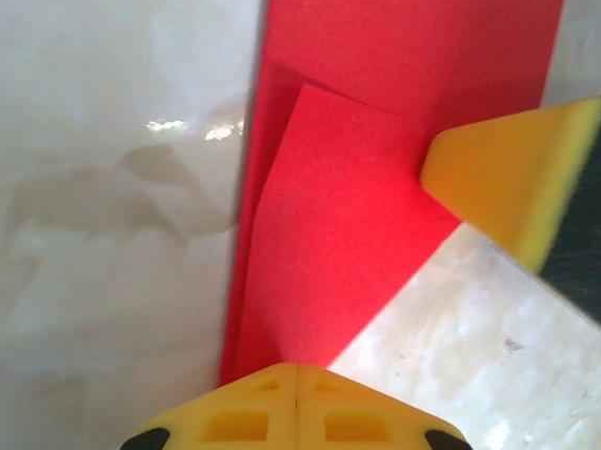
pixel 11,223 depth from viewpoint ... 7.2 cm
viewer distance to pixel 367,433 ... 7.2 cm
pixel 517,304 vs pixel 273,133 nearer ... Pixel 273,133
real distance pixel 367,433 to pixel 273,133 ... 6.2 cm
